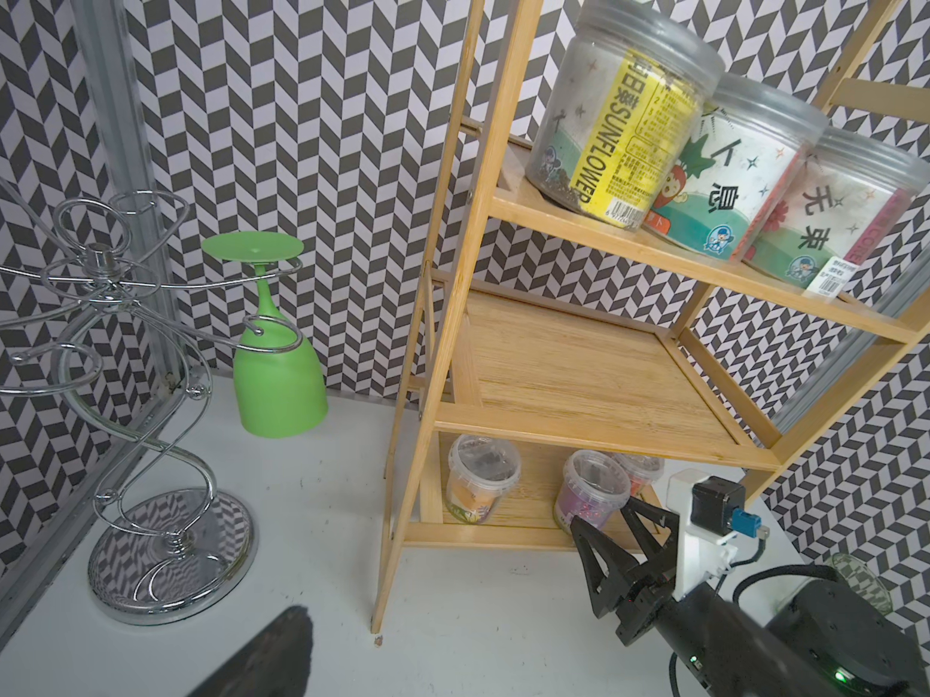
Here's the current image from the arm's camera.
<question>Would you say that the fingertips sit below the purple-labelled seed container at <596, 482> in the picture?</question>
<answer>Yes.</answer>
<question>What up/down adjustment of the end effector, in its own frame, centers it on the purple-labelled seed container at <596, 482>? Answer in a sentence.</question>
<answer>Move the gripper 19.6cm down.</answer>
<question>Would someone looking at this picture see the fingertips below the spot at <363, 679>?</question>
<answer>No.</answer>
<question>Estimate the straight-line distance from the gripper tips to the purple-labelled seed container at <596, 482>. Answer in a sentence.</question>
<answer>The purple-labelled seed container at <596, 482> is 36.0cm away.</answer>
